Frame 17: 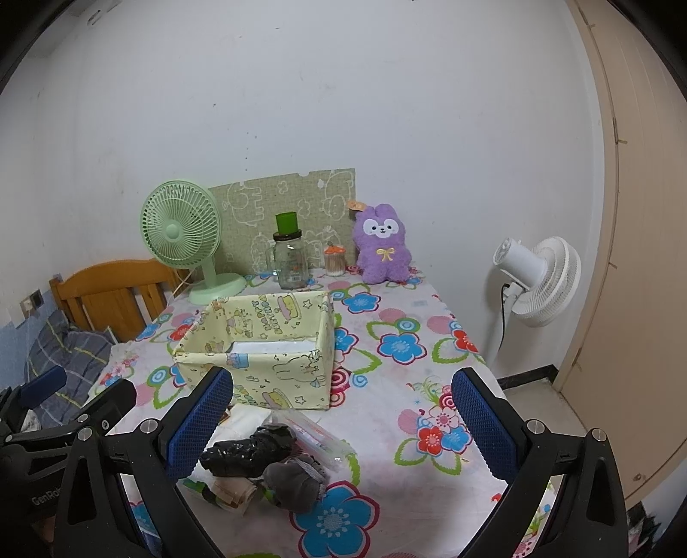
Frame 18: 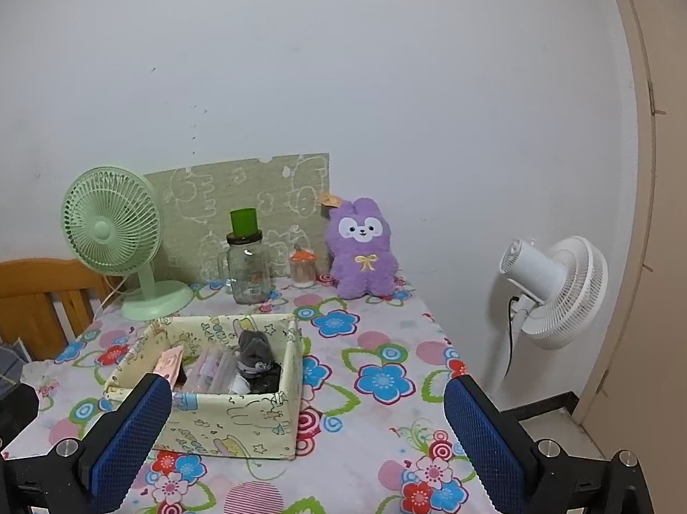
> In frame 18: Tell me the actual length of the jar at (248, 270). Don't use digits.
Nineteen centimetres
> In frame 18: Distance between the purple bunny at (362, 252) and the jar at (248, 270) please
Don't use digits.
Twenty-three centimetres
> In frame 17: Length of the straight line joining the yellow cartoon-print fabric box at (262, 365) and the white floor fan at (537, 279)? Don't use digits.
Seventy-four centimetres
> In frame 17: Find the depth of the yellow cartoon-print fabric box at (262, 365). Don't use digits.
Twenty-eight centimetres
